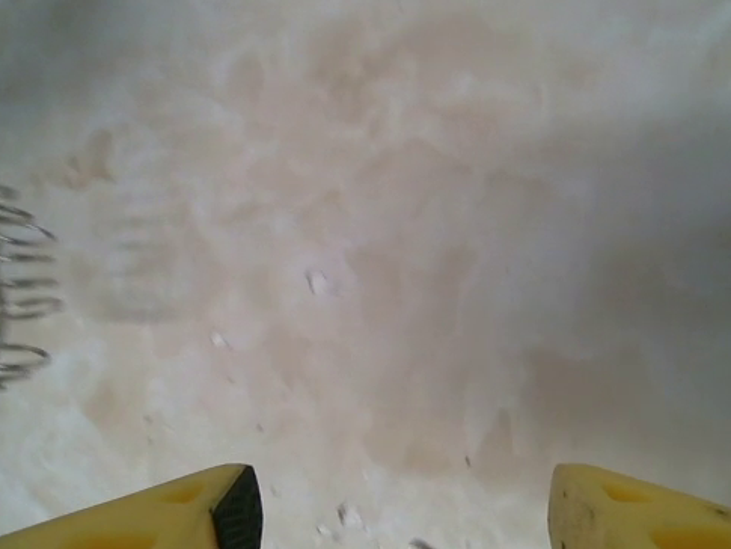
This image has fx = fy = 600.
The difference in camera distance, the surface at 100,106 minus the surface at 406,190, is eleven centimetres.
The surface at 526,340 and the surface at 406,190 sit about six centimetres from each other.
Judging by eye, the surface at 636,465 is thirteen centimetres from the camera.
From the lens, the surface at 638,0 is about fourteen centimetres away.
In this image, the depth of the surface at 641,240 is roughly fourteen centimetres.
The surface at 587,350 sits fourteen centimetres from the camera.
From where the picture was taken, the surface at 526,340 is about fifteen centimetres away.
Taking depth into account, the surface at 587,350 and the surface at 638,0 are nine centimetres apart.
